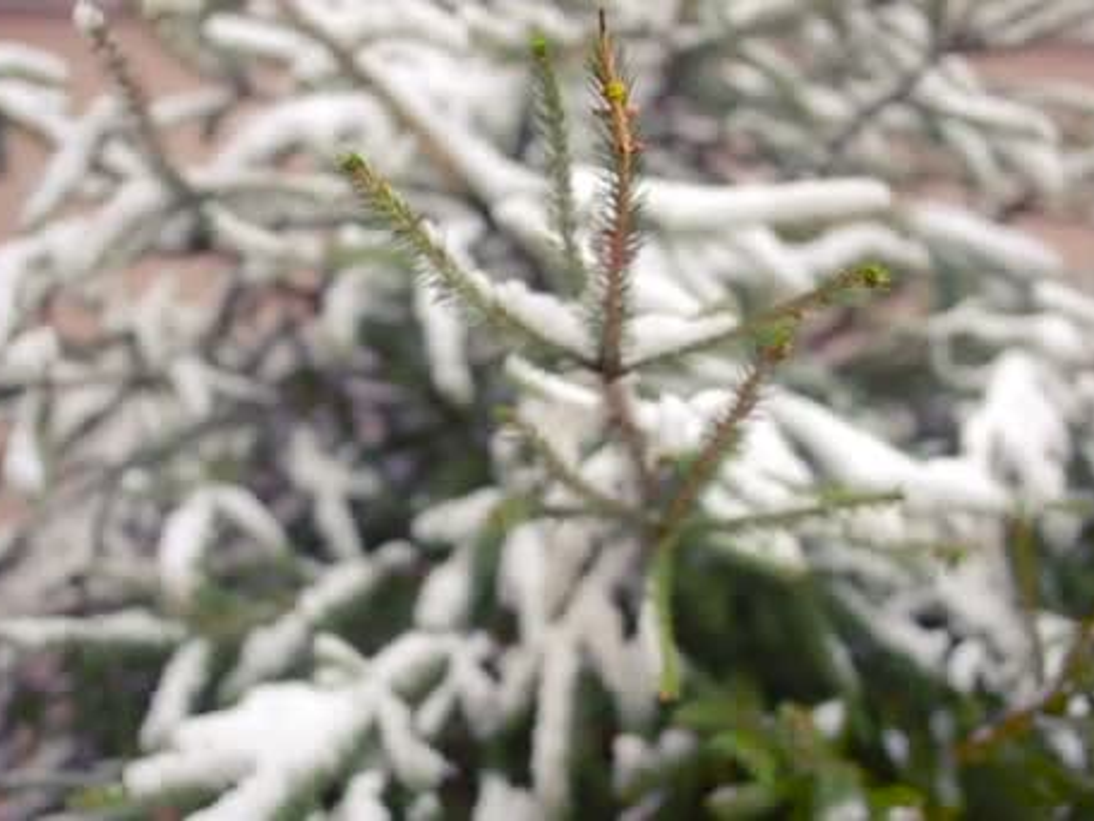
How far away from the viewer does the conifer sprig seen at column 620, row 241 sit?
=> About 682 millimetres from the camera.
